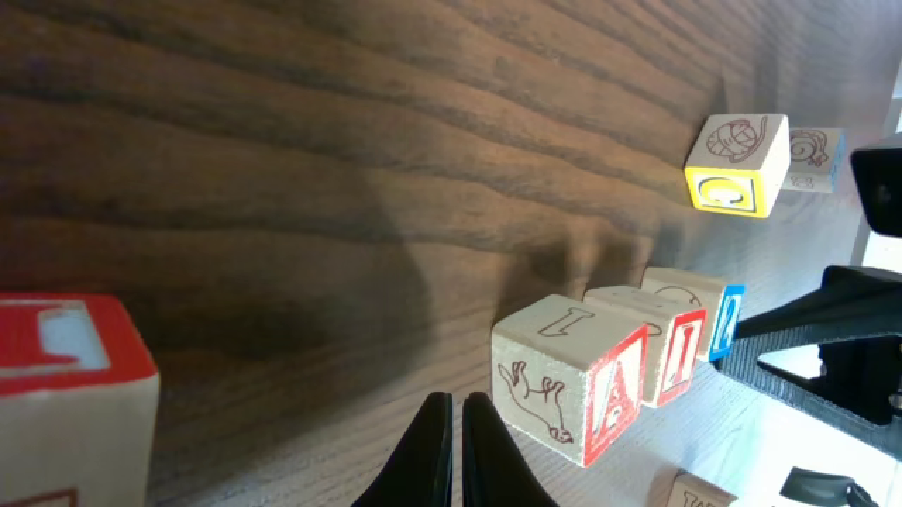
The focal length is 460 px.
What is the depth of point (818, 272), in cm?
51.9
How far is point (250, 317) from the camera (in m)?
0.079
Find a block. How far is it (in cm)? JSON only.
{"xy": [568, 347], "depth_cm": 11.1}
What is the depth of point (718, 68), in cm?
19.8
